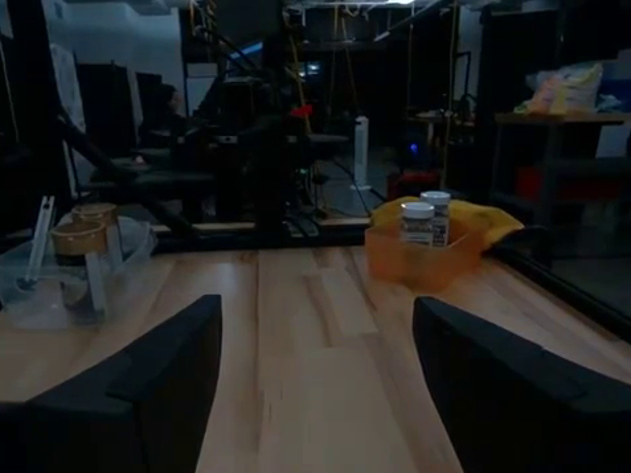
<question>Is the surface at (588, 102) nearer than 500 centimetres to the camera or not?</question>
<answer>Yes.</answer>
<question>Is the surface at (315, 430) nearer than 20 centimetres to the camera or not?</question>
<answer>No.</answer>
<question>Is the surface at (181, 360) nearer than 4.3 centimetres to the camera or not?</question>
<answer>No.</answer>
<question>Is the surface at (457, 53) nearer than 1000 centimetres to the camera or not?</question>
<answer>Yes.</answer>
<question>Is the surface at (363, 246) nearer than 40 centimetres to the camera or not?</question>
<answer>No.</answer>
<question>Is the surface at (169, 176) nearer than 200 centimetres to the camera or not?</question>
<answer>Yes.</answer>
